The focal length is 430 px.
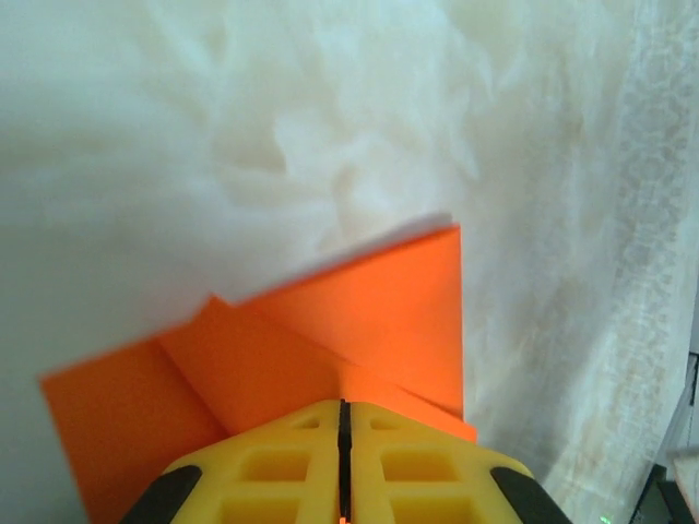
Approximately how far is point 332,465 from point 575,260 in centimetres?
17.1

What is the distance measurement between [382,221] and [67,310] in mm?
65

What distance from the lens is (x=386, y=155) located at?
98 millimetres

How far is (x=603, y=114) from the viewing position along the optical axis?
194mm

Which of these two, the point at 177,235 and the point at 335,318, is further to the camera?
the point at 335,318

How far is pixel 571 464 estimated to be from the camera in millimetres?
235

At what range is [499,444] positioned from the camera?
16.4 cm

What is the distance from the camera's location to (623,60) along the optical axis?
203mm

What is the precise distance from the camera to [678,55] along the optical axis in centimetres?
27.7

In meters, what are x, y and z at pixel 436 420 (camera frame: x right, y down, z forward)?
(0.027, 0.045, 0.124)

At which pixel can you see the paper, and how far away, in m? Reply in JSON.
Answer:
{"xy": [360, 317], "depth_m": 0.096}

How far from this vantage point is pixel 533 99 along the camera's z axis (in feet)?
0.474

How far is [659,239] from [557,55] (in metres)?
0.230

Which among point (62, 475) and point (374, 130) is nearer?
point (62, 475)

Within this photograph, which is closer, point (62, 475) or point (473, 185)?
point (62, 475)

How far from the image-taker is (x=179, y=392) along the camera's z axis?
0.232ft

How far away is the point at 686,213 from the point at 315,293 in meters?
0.424

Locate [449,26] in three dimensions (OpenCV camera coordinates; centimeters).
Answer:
(2.7, -6.0, 10.8)
